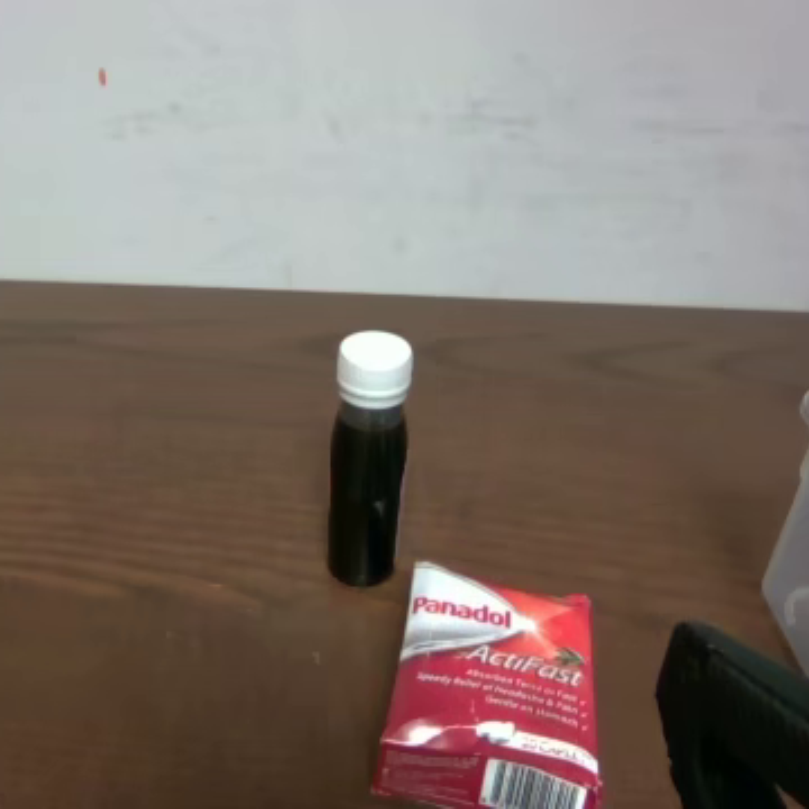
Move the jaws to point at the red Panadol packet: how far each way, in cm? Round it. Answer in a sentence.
It needs 6 cm right and 13 cm down.
